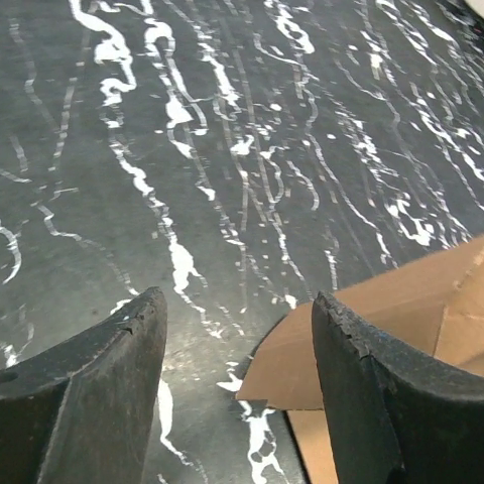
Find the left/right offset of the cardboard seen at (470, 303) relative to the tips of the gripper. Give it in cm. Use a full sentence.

Lining my fingers up with the cardboard seen at (470, 303) takes a sideways move of 7.6 centimetres right.

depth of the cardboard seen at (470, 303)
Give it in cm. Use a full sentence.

The distance between the lens and the cardboard seen at (470, 303) is 14.0 centimetres.

